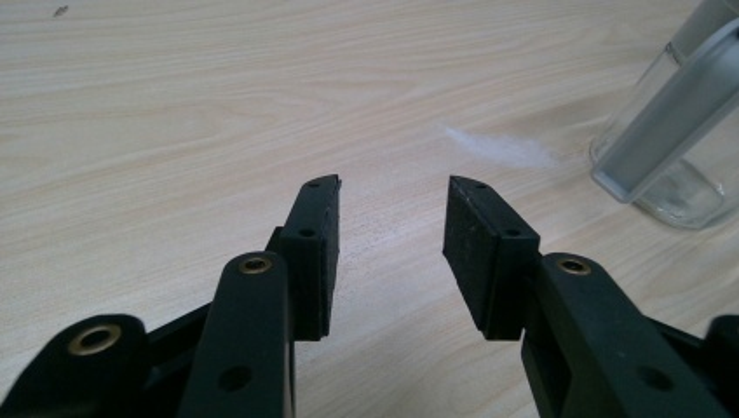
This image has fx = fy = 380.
Suppose the jug at x=666, y=147 and the faint white dusting at x=516, y=152 switched positions. On which side of the faint white dusting at x=516, y=152 would the jug at x=666, y=147 then be, left or right?
left

If I put my fingers on the left side of the faint white dusting at x=516, y=152, from the camera's view, are they between the faint white dusting at x=516, y=152 and the jug at x=666, y=147?
no

Consider two claims. First: the jug at x=666, y=147 is farther from the lens than the faint white dusting at x=516, y=152. Second: the faint white dusting at x=516, y=152 is farther from the lens than the jug at x=666, y=147. Which one is wrong, the first claim or the second claim?
the first claim

